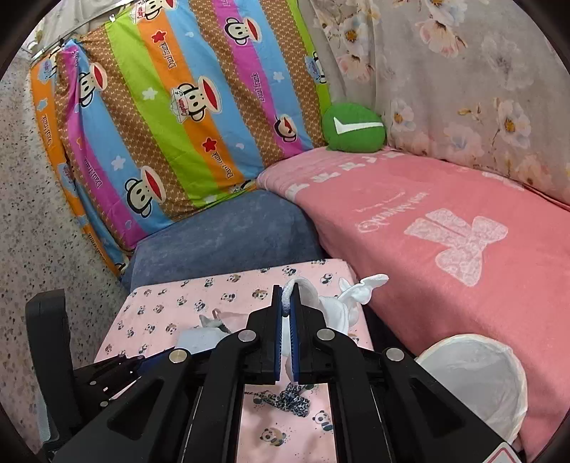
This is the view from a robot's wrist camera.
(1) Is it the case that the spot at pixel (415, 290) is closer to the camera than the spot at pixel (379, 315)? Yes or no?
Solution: yes
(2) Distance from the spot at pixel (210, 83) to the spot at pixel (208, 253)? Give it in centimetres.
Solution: 71.4 cm
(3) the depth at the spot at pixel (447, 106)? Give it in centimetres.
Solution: 59.6 cm
